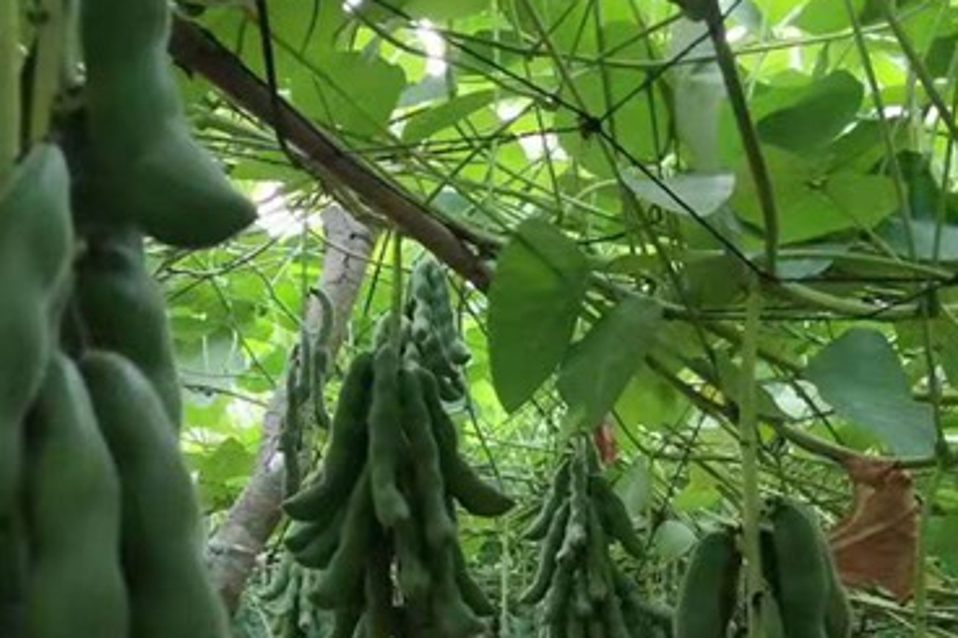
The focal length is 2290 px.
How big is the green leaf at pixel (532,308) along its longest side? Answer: 0.097 m.
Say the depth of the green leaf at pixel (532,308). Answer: 1.160 m.
